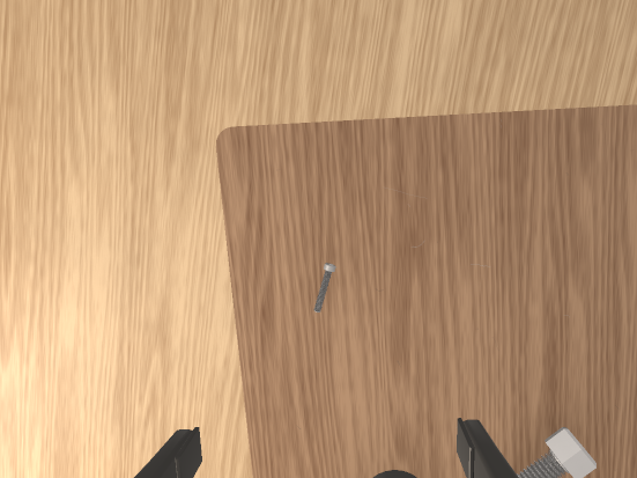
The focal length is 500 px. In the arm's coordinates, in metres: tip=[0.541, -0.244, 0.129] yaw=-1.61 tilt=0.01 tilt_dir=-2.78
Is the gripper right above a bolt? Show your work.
Bolt: at (324, 286)
Where the gripper would land: (343, 288)
Gap right in the image: about -0.012 m
Gap up in the image: about 0.004 m
Image right, in the arm's axes = (cos(yaw), sin(yaw)) = (cos(-1.61), sin(-1.61)) = (-0.039, -0.999)
Image up, in the arm's axes = (-sin(yaw), cos(yaw)) = (0.999, -0.039)
Move = gap right * image right + gap up * image up = -0.012 * (-0.039, -0.999) + 0.004 * (0.999, -0.039) = (0.004, 0.012) m
Goal = tip + move = (0.541, -0.244) + (0.004, 0.012) = (0.545, -0.232) m
Distance to move = sqrt(0.004^2 + 0.012^2) = 0.013 m
Lined up (within 0.02 m)? 0.013 < 0.02, so yes
